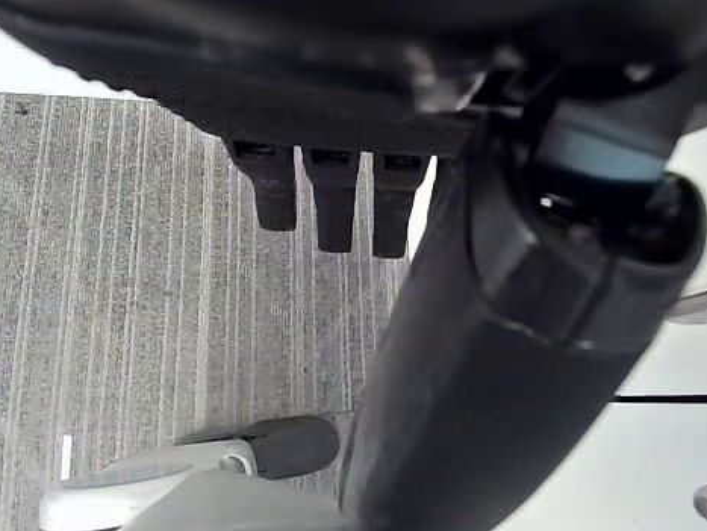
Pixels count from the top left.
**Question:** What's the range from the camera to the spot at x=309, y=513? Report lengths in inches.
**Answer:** 6

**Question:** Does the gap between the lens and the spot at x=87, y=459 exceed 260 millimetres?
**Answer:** Yep

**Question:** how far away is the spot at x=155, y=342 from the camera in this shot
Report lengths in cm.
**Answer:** 63

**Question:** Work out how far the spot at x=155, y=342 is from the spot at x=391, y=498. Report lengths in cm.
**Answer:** 60

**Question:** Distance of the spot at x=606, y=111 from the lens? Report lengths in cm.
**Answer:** 5

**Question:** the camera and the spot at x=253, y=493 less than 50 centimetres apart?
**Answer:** Yep

